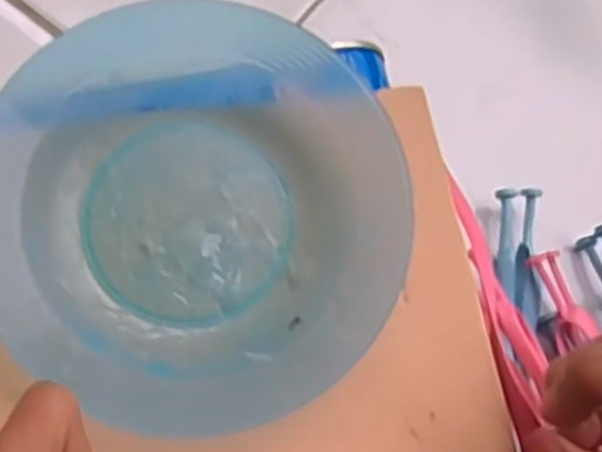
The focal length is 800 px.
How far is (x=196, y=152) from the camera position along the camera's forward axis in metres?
0.261

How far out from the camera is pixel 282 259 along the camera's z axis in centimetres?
25.6

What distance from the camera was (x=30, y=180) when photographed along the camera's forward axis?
23.8cm

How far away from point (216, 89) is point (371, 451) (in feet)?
0.428

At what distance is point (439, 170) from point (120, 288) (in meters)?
0.111

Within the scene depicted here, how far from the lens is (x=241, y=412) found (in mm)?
223

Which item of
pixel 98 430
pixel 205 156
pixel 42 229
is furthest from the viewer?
pixel 205 156

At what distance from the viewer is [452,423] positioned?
0.252 metres

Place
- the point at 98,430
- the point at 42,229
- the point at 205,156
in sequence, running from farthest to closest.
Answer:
the point at 205,156 → the point at 42,229 → the point at 98,430

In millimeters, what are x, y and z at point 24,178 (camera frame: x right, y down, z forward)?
(-84, -15, 237)

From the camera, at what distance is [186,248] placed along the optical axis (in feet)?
0.831

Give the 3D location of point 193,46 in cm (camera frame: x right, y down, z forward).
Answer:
(-3.4, -5.7, 25.4)

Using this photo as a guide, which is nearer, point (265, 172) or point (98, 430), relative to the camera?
point (98, 430)

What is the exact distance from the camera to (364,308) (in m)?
0.238

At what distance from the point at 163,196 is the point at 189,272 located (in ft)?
0.087

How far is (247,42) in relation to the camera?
255 millimetres

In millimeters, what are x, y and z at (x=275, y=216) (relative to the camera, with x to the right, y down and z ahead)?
(-9, -3, 259)

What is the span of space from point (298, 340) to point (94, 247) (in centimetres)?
7.1

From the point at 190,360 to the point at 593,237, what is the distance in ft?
1.192

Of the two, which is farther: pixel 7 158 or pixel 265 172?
pixel 265 172

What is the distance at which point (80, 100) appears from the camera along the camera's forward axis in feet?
0.814

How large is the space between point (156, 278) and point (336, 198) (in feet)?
0.203

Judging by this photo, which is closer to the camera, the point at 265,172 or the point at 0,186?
the point at 0,186
